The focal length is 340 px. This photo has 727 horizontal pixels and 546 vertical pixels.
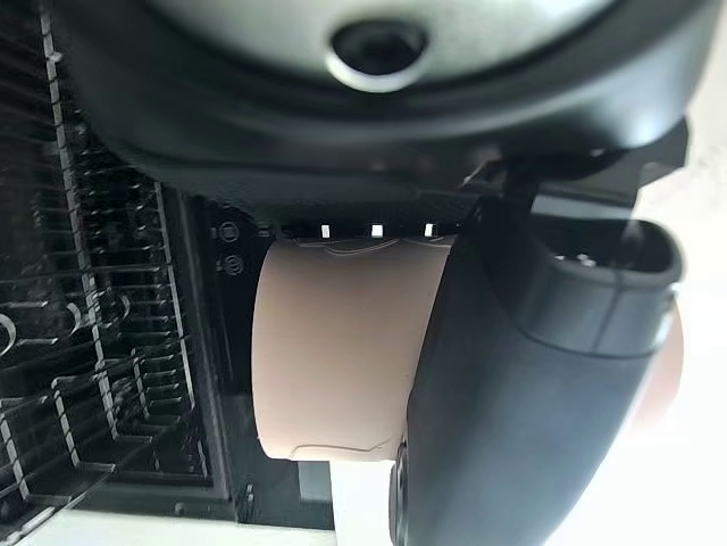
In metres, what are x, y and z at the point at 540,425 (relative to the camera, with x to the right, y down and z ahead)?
(0.031, 0.026, 0.065)

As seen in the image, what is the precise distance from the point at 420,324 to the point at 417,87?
0.056m

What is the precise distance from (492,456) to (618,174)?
0.056 meters

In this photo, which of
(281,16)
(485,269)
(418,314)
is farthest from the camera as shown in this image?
(418,314)

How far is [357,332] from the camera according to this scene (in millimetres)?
90

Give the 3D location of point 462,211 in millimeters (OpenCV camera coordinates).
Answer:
(24, -21, 97)

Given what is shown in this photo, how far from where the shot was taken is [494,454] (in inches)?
2.71

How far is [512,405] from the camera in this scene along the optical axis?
0.209ft

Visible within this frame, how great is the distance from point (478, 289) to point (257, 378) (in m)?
0.063

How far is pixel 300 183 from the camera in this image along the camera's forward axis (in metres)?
0.061

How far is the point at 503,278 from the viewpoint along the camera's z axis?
0.191 feet

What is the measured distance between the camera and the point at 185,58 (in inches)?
1.66

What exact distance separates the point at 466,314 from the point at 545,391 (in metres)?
0.019

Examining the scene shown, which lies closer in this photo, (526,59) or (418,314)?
(526,59)

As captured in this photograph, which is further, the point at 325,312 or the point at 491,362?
the point at 325,312

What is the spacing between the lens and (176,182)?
63 millimetres

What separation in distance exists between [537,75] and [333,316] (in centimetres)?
6.7

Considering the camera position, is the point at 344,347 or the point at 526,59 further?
the point at 344,347

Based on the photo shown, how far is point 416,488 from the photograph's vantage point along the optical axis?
85mm

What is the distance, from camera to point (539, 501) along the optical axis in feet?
0.236

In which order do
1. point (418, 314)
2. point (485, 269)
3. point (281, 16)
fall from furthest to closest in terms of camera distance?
point (418, 314) → point (485, 269) → point (281, 16)

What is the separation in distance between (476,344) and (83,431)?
0.436m

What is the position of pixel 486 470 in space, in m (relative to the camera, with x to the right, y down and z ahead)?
(0.022, 0.038, 0.071)
